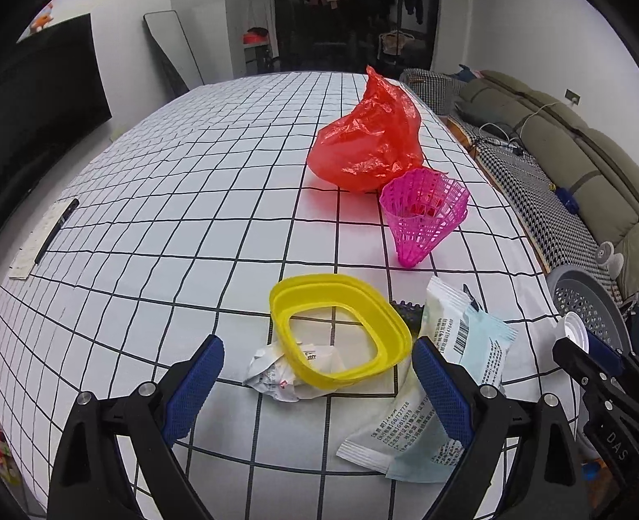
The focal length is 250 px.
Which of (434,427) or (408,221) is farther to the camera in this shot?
(408,221)

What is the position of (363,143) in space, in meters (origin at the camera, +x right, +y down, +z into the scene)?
(0.033, -0.088, 0.174)

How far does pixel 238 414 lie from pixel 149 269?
0.147 metres

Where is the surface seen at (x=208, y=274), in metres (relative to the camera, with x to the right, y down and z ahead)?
(-0.086, 0.011, 0.181)

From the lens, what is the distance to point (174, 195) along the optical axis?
25.4 cm

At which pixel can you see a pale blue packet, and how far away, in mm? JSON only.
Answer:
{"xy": [408, 420], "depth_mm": 100}

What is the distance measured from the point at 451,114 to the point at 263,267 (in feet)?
5.944

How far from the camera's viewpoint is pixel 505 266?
18.2cm

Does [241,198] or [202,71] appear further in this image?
[202,71]

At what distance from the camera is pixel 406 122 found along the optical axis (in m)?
0.171

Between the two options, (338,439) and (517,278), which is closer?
(338,439)

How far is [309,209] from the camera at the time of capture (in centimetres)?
22.7

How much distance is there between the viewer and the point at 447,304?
121 millimetres

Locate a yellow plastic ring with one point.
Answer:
(339, 327)

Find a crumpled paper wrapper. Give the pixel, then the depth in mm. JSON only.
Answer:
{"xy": [277, 374], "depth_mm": 111}

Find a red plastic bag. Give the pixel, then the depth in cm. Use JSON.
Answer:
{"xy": [368, 138], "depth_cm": 17.2}

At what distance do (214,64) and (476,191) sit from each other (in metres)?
2.373

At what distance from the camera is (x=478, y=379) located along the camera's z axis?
0.096m

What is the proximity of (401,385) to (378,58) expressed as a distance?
374.0 centimetres

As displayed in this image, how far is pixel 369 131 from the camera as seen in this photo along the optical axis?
0.171 meters

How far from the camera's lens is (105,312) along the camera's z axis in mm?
156

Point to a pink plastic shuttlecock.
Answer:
(421, 216)

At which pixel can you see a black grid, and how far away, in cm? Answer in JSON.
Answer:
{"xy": [195, 179], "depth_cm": 27.3}
